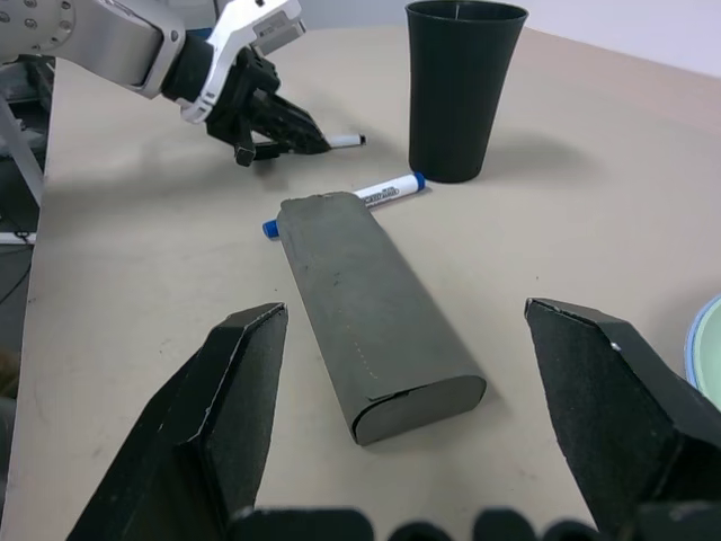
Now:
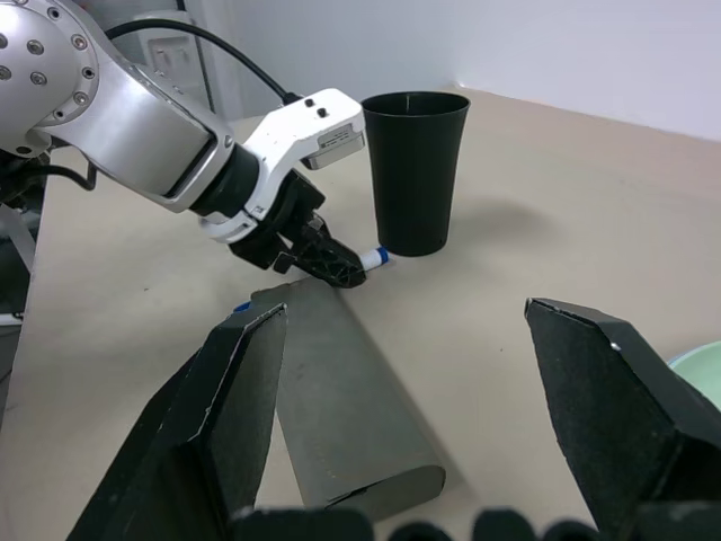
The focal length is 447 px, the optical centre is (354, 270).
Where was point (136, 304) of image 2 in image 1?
[157, 209]
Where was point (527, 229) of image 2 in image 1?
[565, 167]
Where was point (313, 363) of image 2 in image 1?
[349, 272]
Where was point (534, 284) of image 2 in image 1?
[570, 225]
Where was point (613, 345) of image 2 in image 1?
on the gripper
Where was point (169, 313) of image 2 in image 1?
[192, 220]
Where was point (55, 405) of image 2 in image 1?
[78, 297]
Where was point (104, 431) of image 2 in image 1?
[129, 325]
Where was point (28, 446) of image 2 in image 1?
[52, 334]
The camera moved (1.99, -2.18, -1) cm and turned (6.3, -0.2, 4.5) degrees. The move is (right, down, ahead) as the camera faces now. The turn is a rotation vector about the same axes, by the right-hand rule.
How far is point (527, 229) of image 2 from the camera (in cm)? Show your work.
Match in image 1: (565, 167)
Lens distortion: small
Corrected for the turn = (565, 167) rotated by (-6.3, 0.2, -4.5) degrees = (556, 202)
Shift in x = 556 − 527 = 29 px
Pixels from centre = 556 − 354 = 202 px
Depth = (focal length × move right − pixels from centre × move ahead) ÷ shift = (447 × 1.99 − 202 × (-1)) ÷ 29 = (889.53 − (-202)) ÷ 29 = 1091.53 ÷ 29 = 37.6 cm
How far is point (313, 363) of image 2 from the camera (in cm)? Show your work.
Match in image 1: (349, 272)
Lens distortion: small
Corrected for the turn = (349, 272) rotated by (-6.3, 0.2, -4.5) degrees = (353, 322)
Shift in y = 322 − 363 = -41 px
Pixels from centre = 322 − 270 = 52 px
Depth = (focal length × move down − pixels from centre × move ahead) ÷ shift = (447 × (-2.18) − 52 × (-1)) ÷ (-41) = (-974.46 − (-52)) ÷ (-41) = -922.46 ÷ (-41) = 22.5 cm
